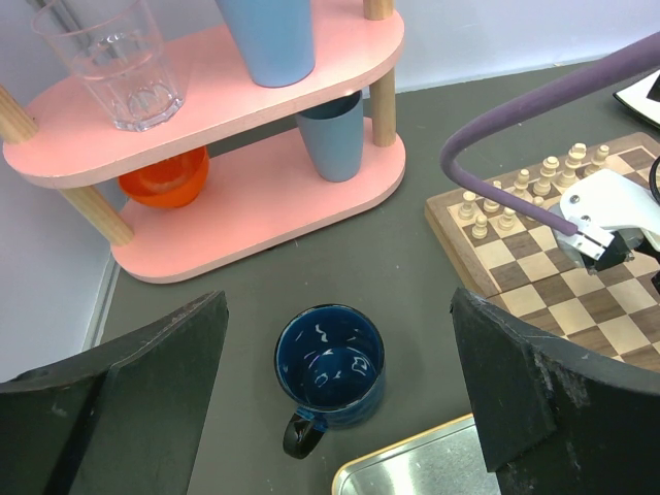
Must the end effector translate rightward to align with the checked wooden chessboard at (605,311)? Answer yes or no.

yes

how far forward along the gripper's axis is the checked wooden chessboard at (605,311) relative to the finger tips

The checked wooden chessboard at (605,311) lies ahead of the gripper tips, along the gripper axis, by 0.113 metres.

